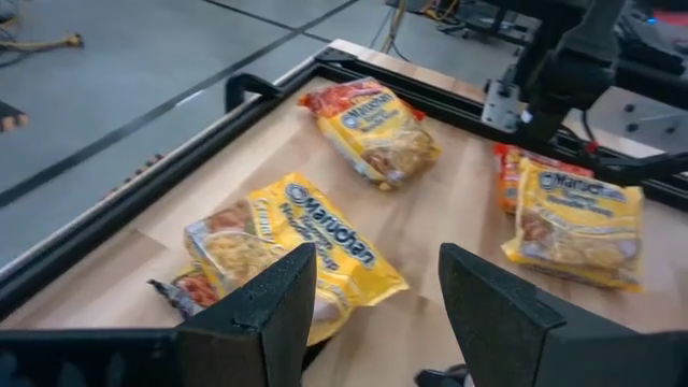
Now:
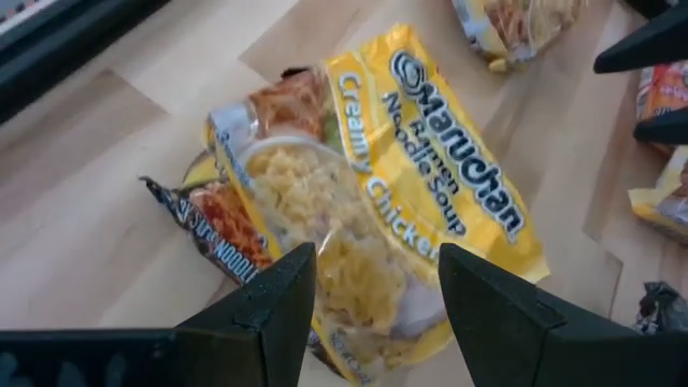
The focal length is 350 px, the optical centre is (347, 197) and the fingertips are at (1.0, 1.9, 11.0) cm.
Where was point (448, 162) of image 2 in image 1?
[325, 234]
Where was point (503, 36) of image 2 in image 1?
[377, 168]
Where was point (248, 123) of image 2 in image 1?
[205, 227]
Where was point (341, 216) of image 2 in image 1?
[255, 264]
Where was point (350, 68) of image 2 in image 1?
[261, 195]
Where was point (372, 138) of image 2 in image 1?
[274, 226]
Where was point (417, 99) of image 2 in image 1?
[303, 205]
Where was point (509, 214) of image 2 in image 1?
[365, 255]
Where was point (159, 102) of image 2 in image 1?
[163, 242]
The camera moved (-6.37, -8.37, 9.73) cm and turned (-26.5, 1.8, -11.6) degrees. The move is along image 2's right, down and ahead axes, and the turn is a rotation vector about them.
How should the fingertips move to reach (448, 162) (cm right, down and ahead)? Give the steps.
Match in image 1: (325, 234)
Lens distortion: small
Corrected for the turn = (325, 234) rotated by (26.5, -1.8, 11.6) degrees = (322, 60)
Shift in x = 322 - 448 = -126 px
Pixels from centre = 322 - 347 = -25 px
Depth = (focal length * move right - pixels from centre * move ahead) / shift = (350 * (-6.37) - (-25) * 9.73) / (-126) = (-2229.5 - (-243.25)) / (-126) = -1986.25 / (-126) = 15.8 cm
Right of the camera = (x - centre x) * depth / focal length = (448 - 347) * 15.8 / 350 = 4.6 cm
Down from the camera = (y - centre y) * depth / focal length = (162 - 197) * 15.8 / 350 = -1.6 cm
From the fingertips = (right, down, depth) - fingertips = (4.6, -1.6, 15.8) - (1.0, 1.9, 11.0) = (3.6, -3.5, 4.8) cm
Between the fingers? no
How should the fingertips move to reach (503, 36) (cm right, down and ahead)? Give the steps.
Match in image 1: (377, 168)
Lens distortion: small
Corrected for the turn = (377, 168) rotated by (26.5, -1.8, 11.6) degrees = (394, -6)
Shift in x = 394 - 503 = -109 px
Pixels from centre = 394 - 347 = 47 px
Depth = (focal length * move right - pixels from centre * move ahead) / shift = (350 * (-6.37) - 47 * 9.73) / (-109) = (-2229.5 - 457.31) / (-109) = -2686.81 / (-109) = 24.6 cm
Right of the camera: about 11.2 cm
Down from the camera: about -11.5 cm
From the fingertips = (right, down, depth) - fingertips = (11.2, -11.5, 24.6) - (1.0, 1.9, 11.0) = (10.2, -13.4, 13.6) cm
Between the fingers? no
